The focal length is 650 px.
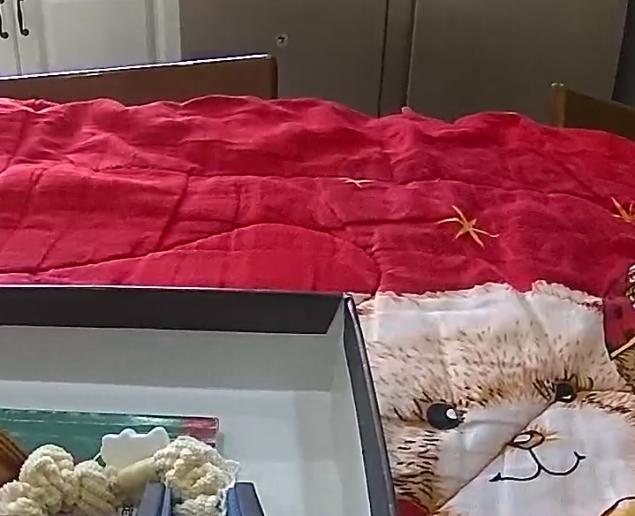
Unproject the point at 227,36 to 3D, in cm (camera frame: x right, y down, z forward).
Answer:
(-15.9, -42.7, 121.0)

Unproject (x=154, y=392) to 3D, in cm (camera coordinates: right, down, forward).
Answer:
(-5.3, 4.4, 20.7)

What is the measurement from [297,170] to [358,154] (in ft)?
0.154

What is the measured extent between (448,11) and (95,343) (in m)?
1.162

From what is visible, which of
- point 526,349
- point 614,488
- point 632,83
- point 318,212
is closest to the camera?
point 614,488

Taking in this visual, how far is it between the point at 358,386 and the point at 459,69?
1179 mm

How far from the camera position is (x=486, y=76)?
126.3cm

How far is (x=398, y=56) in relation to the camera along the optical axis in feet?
4.078

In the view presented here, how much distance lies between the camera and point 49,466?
142 mm

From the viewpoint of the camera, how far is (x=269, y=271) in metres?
0.292

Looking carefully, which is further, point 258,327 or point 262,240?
point 262,240

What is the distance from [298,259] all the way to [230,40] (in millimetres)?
1018

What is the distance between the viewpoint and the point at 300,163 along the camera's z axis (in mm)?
387

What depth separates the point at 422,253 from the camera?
0.308 metres

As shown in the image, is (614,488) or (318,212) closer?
(614,488)

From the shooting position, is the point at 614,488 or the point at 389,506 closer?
the point at 389,506

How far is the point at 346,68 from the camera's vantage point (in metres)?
1.250

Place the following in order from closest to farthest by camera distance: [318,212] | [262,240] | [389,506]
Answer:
[389,506], [262,240], [318,212]

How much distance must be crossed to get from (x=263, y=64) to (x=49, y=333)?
36.7 centimetres

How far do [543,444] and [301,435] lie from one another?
0.282 ft

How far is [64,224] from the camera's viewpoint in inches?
12.28

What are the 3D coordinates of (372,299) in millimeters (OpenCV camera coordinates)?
(23, 17, 278)

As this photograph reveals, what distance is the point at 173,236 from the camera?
1.019 ft
